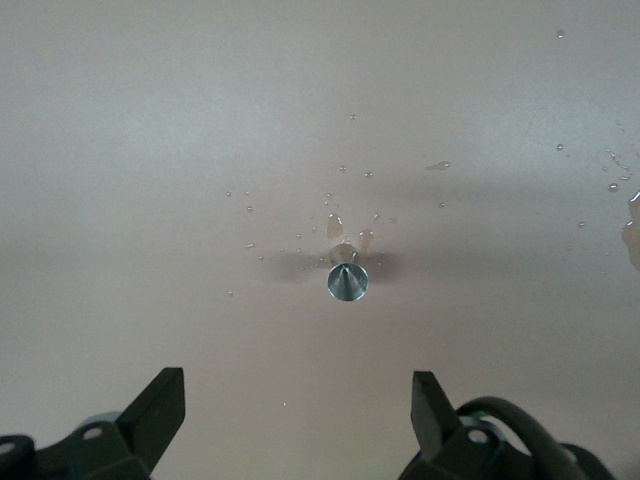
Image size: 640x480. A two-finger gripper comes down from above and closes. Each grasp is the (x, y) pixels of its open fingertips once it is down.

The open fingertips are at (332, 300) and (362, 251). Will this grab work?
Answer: Yes

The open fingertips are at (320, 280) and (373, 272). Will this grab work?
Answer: Yes

